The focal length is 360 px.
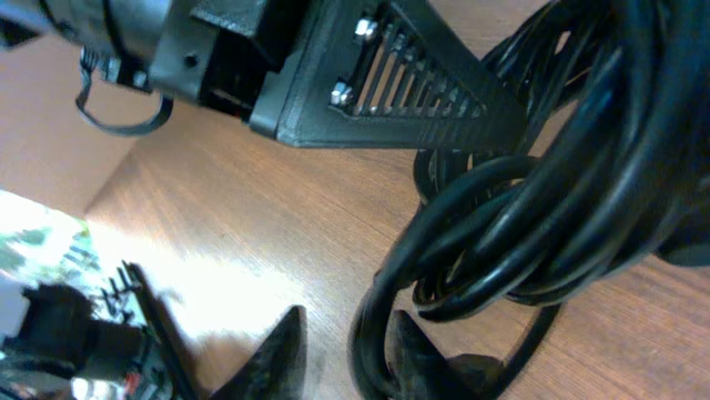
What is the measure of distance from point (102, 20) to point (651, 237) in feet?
0.497

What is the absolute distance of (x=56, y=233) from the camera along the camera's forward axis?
2.158 metres

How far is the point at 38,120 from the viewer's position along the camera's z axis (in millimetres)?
724

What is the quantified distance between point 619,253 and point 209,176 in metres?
0.602

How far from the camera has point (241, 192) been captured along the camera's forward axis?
1.724 feet

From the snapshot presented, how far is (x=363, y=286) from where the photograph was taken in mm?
345

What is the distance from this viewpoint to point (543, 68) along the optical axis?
12.1 cm

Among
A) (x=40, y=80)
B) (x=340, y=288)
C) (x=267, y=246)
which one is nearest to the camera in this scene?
(x=340, y=288)

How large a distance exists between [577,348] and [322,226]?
0.261 meters

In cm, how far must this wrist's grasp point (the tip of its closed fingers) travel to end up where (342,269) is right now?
27.5

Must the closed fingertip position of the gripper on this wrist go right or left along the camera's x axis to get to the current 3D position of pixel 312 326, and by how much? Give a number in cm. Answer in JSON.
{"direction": "left", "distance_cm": 3.9}

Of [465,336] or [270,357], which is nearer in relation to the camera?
[270,357]

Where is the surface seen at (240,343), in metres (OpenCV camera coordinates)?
(-0.123, 0.160, 0.394)

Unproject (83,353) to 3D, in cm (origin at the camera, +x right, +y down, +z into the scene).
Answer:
(-27.9, 16.1, 37.0)

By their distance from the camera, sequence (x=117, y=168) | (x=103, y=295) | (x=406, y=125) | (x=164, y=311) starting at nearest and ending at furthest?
(x=406, y=125), (x=164, y=311), (x=103, y=295), (x=117, y=168)

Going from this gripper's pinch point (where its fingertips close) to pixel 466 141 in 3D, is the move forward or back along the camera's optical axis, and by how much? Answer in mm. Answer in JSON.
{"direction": "forward", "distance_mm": 28}

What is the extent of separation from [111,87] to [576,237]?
949 mm

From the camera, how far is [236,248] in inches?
18.59

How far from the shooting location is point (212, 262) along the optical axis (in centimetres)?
48.5

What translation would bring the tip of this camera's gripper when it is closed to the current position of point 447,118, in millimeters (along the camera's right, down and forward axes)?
(32, -62, 26)

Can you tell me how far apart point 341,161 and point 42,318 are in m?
0.340

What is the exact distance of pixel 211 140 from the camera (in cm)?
65.0

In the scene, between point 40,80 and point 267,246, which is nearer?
point 267,246

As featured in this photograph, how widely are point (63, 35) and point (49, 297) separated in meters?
0.346

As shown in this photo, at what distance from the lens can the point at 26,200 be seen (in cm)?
75.9

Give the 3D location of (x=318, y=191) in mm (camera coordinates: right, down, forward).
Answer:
(-40, -8, 438)

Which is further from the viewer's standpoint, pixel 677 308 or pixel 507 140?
pixel 677 308
